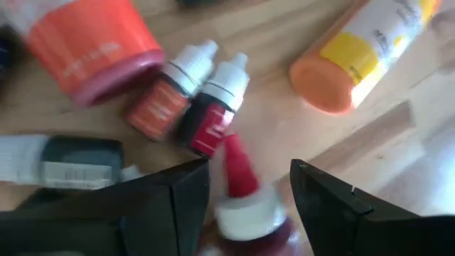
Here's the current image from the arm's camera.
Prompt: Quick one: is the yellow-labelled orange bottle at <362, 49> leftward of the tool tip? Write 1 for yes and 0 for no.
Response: 0

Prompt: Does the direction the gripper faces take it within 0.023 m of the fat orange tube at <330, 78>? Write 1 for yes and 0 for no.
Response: 0

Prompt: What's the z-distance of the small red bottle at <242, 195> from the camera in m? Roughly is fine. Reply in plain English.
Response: 0.09 m or so.

